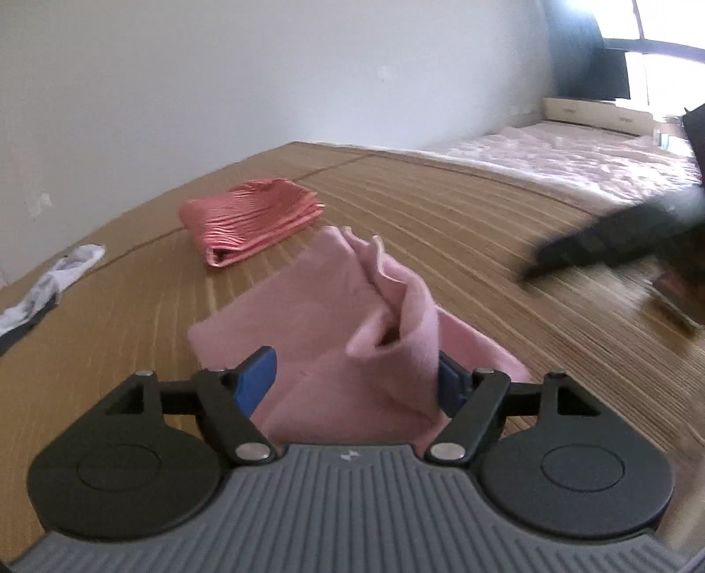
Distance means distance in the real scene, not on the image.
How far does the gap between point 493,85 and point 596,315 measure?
2.568 meters

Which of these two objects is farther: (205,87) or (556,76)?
(556,76)

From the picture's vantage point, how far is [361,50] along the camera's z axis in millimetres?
1599

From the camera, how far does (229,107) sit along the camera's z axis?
1444 mm

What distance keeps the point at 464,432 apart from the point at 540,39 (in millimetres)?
3546

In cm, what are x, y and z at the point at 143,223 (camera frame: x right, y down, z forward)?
(-75.4, -20.6, 100.6)

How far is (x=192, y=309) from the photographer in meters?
0.411

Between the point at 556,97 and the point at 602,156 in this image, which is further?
the point at 556,97

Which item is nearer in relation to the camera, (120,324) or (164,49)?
(120,324)

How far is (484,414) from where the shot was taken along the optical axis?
74 mm

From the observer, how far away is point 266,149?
1.626 metres

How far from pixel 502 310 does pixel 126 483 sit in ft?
0.994

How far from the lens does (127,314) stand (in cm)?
44.8

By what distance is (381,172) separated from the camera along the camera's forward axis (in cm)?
75.5

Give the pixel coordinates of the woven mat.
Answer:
(441, 212)

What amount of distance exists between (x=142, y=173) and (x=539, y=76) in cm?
323.1

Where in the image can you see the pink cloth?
(335, 335)

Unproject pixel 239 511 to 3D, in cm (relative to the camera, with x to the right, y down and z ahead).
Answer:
(-2.1, 4.2, 4.7)

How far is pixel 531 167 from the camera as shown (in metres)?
1.602

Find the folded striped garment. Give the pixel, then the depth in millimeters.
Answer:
(251, 221), 525 millimeters
